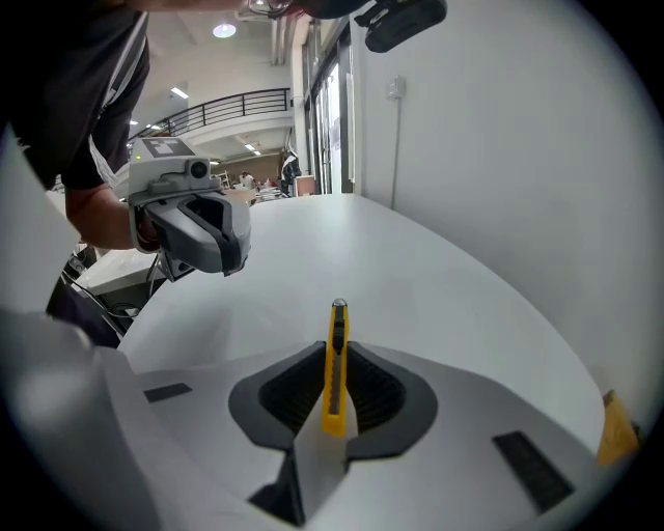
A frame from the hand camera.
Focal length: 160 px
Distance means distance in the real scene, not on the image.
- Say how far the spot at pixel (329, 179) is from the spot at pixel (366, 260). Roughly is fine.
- 323 centimeters
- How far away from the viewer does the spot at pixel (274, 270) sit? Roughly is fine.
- 27 centimeters
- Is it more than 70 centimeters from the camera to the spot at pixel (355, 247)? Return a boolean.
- false
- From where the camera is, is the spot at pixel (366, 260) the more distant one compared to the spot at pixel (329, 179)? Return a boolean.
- false
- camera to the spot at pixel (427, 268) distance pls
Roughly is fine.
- 26 centimeters
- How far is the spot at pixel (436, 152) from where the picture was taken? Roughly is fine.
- 42 centimeters
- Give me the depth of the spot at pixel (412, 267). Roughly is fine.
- 26 centimeters
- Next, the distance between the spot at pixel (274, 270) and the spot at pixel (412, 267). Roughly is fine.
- 25 centimeters
